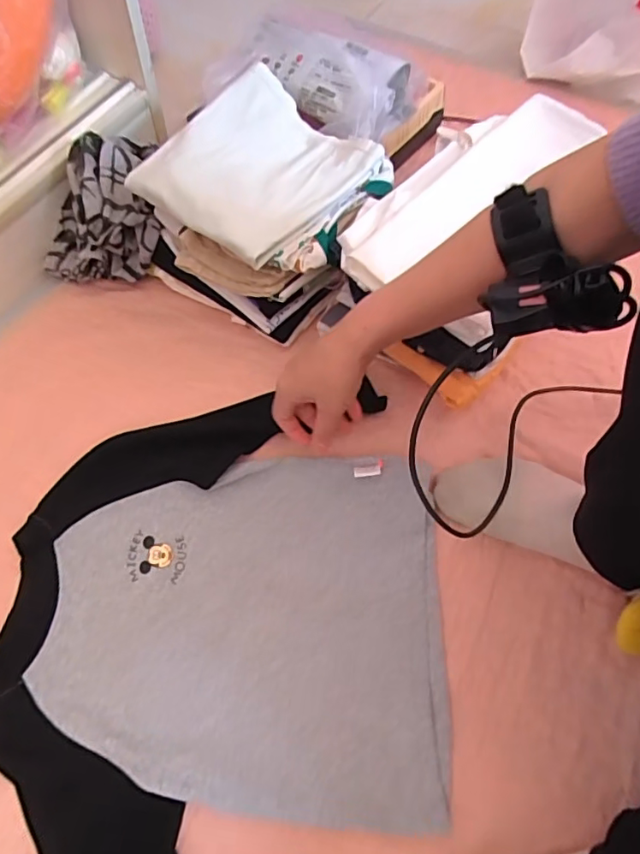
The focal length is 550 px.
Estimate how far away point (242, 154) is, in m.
0.540
